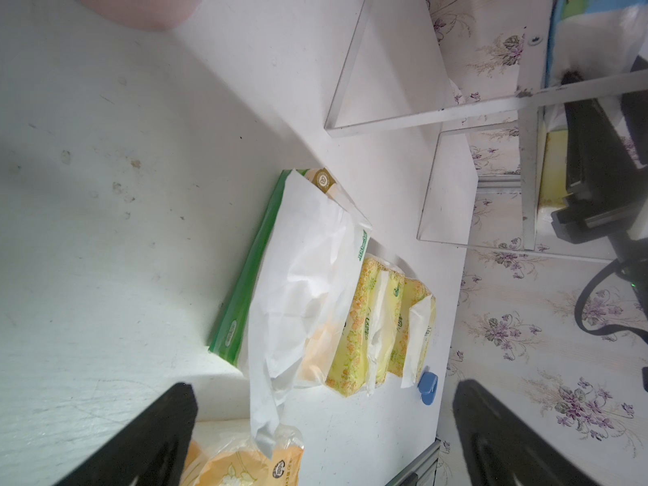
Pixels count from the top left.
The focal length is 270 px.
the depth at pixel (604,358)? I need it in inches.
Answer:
Approx. 24.9 in
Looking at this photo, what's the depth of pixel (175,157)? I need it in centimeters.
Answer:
Approx. 16.1 cm
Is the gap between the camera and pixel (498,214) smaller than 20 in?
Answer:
Nope
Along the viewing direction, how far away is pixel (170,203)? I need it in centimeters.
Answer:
Approx. 16.1 cm
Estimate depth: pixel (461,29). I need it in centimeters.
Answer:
Approx. 46.0 cm
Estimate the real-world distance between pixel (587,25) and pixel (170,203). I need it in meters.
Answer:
Approx. 0.257 m
